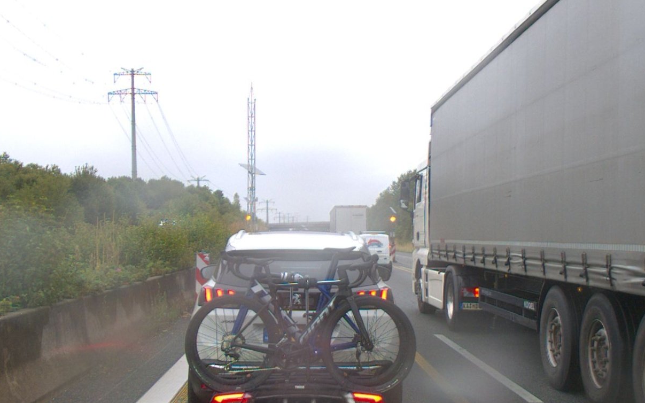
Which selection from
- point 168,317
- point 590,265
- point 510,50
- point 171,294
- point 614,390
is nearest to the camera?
point 614,390

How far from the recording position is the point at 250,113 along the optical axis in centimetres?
6538

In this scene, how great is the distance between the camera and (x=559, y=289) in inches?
351

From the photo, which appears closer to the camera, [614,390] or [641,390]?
[641,390]

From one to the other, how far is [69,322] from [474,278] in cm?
708

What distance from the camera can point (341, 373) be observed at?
6.09 meters

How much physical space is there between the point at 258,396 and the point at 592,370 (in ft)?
12.3

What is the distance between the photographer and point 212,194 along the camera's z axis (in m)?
17.8

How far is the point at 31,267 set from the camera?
28.7 feet

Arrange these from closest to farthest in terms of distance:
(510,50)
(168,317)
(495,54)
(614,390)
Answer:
1. (614,390)
2. (510,50)
3. (495,54)
4. (168,317)

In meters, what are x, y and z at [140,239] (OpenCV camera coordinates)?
(-3.74, 0.74, 17.71)

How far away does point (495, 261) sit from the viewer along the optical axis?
38.6 feet

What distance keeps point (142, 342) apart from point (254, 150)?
53408 millimetres

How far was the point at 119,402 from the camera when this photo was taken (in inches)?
314

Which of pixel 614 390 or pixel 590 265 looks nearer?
pixel 614 390

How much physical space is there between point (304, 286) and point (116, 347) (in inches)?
189

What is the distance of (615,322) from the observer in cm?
742

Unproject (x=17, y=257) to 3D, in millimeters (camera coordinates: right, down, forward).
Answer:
(-3128, 546, 8812)

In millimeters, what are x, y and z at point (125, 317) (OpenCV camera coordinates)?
(-2795, 1563, 12152)

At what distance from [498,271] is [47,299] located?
6.54 m

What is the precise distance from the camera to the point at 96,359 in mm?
9886

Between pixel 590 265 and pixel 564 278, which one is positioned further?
pixel 564 278

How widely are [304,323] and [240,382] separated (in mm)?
804
